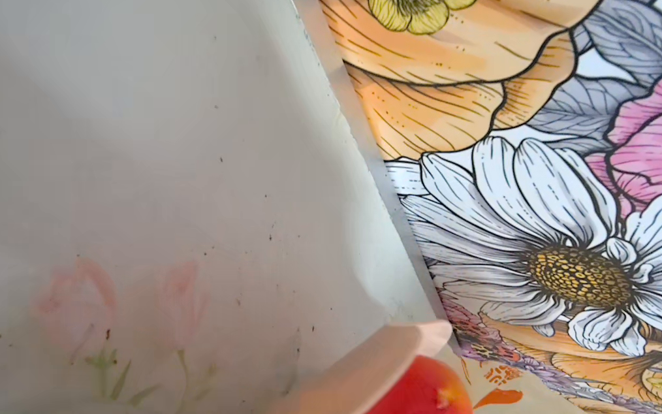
70 cm — is the spot at pixel (504, 248) closer than that to the camera? Yes or no?

yes

Can you tell how far the spot at pixel (267, 94) is from the camera, in centimeters? Leave out the unit.

18.6

Could you estimate how far the spot at pixel (219, 334) is from the camera, in centimeters? Leave out the unit.

17.3

Need depth of the spot at pixel (425, 132) from the camera. Report lengths in centimeters. Leave out the unit.

30.0

Estimate depth: the spot at pixel (350, 244). Report lengths in centimeters. Leave out the unit.

26.8

Camera distance of the spot at pixel (152, 136), in centimeters? Leave out the unit.

13.9

Please compute the straight-line distance between the spot at pixel (267, 94) and the spot at pixel (504, 248). Report lengths in centimeters. Leave out the unit.

27.8

what depth is the spot at pixel (78, 63) at
Report lengths in centimeters. Leave out the unit.

11.7

